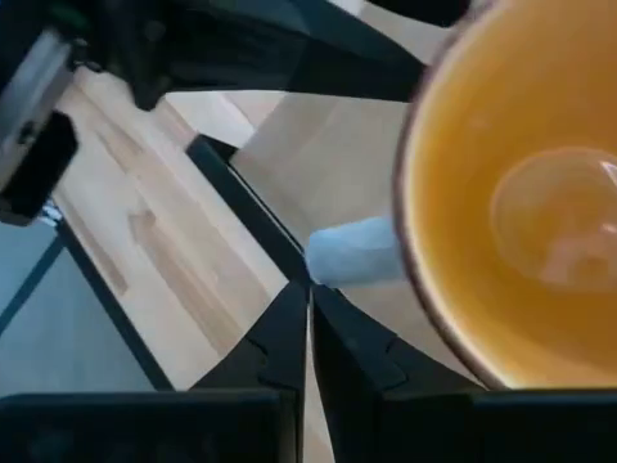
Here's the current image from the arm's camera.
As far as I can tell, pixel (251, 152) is 0.38 m from the camera.
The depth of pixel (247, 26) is 0.10 m.
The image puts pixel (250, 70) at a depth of 0.11 m.
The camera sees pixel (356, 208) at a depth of 0.34 m.
